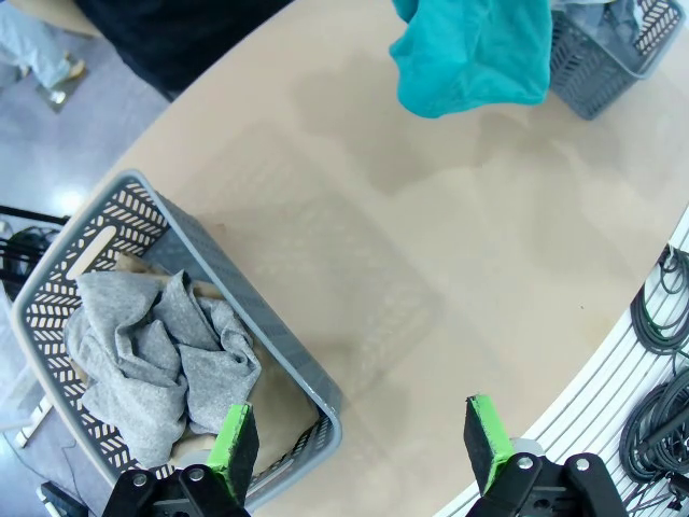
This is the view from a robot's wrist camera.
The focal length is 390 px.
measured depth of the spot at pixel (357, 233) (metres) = 0.414
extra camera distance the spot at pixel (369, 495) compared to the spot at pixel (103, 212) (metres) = 0.051
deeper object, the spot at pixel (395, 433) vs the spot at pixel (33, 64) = spot at pixel (33, 64)
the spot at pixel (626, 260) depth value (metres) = 0.381
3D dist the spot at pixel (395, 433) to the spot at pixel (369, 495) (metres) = 0.081
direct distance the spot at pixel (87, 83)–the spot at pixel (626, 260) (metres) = 2.141
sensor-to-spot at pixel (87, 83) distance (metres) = 1.495
